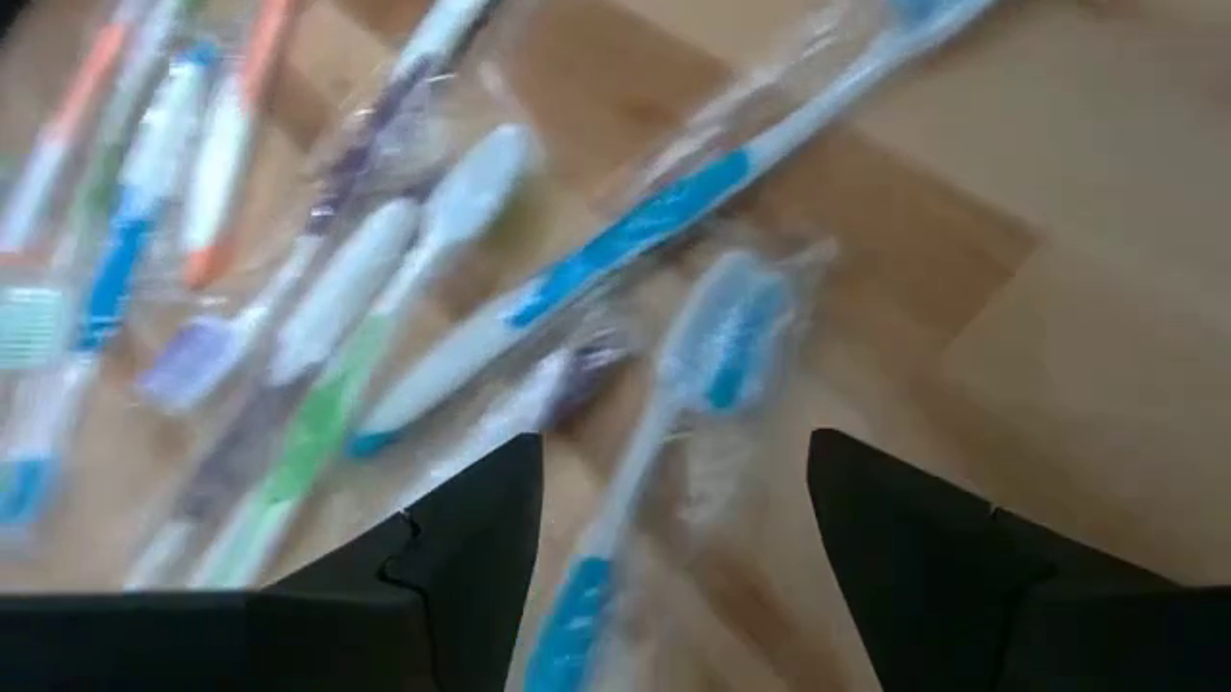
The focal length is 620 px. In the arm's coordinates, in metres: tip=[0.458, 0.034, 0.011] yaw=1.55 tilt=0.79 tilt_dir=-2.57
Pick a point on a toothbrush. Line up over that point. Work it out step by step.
Toothbrush: pixel (514, 316)
Spot straight below the gripper: (710, 455)
Gap right in the image ≈ -0.041 m
Gap up in the image ≈ 0.032 m
Image right, in the arm's axes = (cos(yaw), sin(yaw)) = (cos(1.55), sin(1.55)) = (0.021, 1.000)
Image up, in the arm's axes = (-sin(yaw), cos(yaw)) = (-1.000, 0.021)
Move = gap right × image right + gap up × image up = -0.041 × (0.021, 1.000) + 0.032 × (-1.000, 0.021) = (-0.033, -0.040) m
Goal = tip + move = (0.458, 0.034) + (-0.033, -0.040) = (0.425, -0.006) m
Distance to move = √((-0.033)² + (-0.040)²) = 0.052 m
Lined up to begin with (within 0.02 m)? 0.052 ≥ 0.02, so no
